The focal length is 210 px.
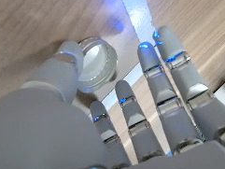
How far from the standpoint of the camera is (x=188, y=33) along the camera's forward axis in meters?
0.230

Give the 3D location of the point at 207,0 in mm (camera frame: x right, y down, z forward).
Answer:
(97, -77, 218)

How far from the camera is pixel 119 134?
259 mm

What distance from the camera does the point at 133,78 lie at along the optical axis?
0.705 feet

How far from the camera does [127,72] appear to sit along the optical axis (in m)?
0.205

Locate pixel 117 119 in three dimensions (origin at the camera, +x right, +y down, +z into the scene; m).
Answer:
(0.006, 0.038, 0.240)

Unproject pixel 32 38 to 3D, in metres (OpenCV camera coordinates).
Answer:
(-0.050, -0.026, 0.135)

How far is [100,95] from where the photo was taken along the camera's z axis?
19.9 cm

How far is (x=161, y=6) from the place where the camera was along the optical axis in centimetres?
18.5

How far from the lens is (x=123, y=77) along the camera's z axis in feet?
0.677

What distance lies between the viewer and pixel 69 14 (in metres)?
0.140

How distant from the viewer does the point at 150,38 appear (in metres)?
0.198

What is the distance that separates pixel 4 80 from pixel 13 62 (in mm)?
13

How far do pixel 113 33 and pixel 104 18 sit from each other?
1.7cm

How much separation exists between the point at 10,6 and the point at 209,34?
22.3 cm
